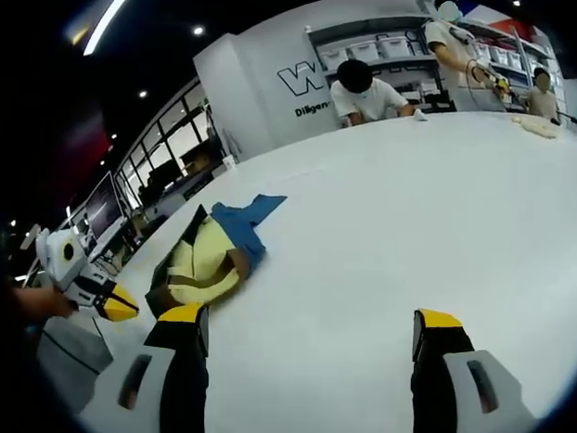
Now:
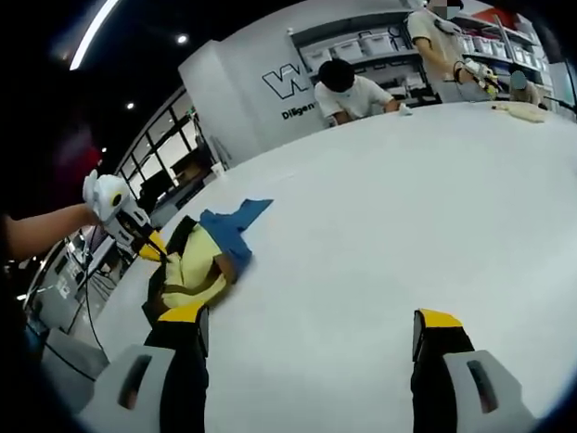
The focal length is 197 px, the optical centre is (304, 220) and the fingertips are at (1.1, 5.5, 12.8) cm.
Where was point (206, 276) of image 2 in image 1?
[217, 270]
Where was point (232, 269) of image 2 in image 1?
[246, 264]
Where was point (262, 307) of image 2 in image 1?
[270, 304]
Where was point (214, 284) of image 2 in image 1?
[225, 278]
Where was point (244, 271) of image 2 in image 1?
[257, 266]
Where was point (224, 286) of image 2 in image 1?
[237, 281]
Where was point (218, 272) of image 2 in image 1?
[230, 266]
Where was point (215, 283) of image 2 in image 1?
[226, 277]
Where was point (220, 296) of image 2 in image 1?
[230, 292]
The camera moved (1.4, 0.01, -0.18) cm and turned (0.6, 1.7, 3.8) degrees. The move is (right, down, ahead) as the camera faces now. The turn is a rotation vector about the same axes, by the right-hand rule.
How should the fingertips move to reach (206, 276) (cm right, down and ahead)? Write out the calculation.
In image 1: (217, 270)
Lens distortion: too large to triangulate
Estimated depth ≈ 24.1 cm
Right of the camera ≈ -13.5 cm
Down from the camera ≈ 7.8 cm
From the fingertips = (right, down, depth) - fingertips = (-13.5, 7.8, 24.1) - (1.1, 5.5, 12.8) = (-14.6, 2.3, 11.3) cm
Between the fingers? no
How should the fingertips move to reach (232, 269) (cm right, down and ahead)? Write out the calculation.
In image 1: (246, 264)
Lens distortion: small
With the camera's turn undone = (246, 264) rotated by (-0.6, -1.7, -3.8) degrees = (243, 271)
Parallax in x = 243 - 232 = 11 px
Pixels from centre = 243 - 304 = -61 px
Depth = (focal length * move right - pixels from centre * move ahead) / parallax = (197 * 1.4 - (-61) * (-0.18)) / 11 = (275.8 - 10.98) / 11 = 264.82 / 11 = 24.1 cm
Right of the camera ≈ -9.5 cm
Down from the camera ≈ 6.4 cm
From the fingertips = (right, down, depth) - fingertips = (-9.5, 6.4, 24.1) - (1.1, 5.5, 12.8) = (-10.6, 0.9, 11.3) cm
Between the fingers? no
